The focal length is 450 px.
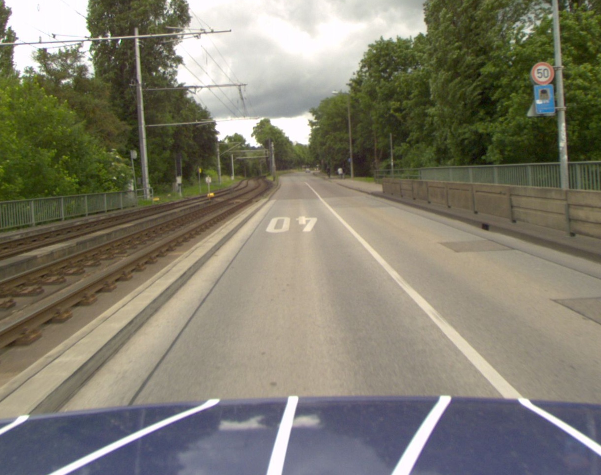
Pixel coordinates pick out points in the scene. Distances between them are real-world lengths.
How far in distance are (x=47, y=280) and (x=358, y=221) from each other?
30.6 ft

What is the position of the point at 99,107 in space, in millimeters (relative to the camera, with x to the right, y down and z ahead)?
(-11831, -7655, 25378)

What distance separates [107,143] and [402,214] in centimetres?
2082

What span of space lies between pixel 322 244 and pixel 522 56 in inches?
740

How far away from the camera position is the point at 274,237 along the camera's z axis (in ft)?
38.0

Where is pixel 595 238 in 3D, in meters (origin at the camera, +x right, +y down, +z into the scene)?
(4.66, -0.01, 7.27)

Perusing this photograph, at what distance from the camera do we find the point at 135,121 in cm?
3354

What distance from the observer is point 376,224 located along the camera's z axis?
13.8 meters

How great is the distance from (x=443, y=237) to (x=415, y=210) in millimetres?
5894

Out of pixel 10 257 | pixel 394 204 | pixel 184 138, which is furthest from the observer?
pixel 184 138

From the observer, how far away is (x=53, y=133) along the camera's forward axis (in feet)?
58.8

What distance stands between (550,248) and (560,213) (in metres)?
0.66

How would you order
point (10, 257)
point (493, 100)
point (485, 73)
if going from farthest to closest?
point (493, 100)
point (485, 73)
point (10, 257)

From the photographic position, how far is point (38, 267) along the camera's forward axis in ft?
28.4

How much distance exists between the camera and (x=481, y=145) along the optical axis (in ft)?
87.1

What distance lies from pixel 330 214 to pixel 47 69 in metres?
19.8

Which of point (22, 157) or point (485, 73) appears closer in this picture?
point (22, 157)

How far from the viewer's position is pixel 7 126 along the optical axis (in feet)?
55.6

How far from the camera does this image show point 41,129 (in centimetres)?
1965

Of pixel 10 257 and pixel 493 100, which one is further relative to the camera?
pixel 493 100

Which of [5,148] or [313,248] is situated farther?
[5,148]

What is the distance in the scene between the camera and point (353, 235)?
11710 millimetres

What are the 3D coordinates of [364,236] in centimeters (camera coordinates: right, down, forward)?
(160, -7, 1153)
